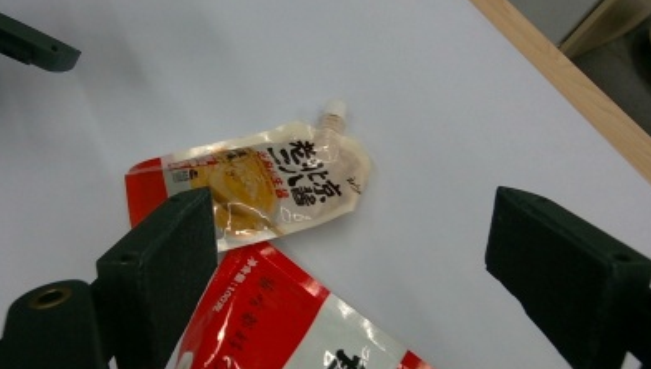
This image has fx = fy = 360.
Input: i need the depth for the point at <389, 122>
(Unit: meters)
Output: 0.303 m.
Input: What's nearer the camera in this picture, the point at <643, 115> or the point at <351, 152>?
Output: The point at <351, 152>.
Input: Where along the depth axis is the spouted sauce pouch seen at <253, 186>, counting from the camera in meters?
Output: 0.228 m.
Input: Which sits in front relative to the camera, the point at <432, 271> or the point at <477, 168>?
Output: The point at <432, 271>.
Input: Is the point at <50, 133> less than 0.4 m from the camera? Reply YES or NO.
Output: YES.
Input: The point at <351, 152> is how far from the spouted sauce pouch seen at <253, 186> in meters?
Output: 0.080 m.
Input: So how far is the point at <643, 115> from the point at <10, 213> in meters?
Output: 1.763 m.
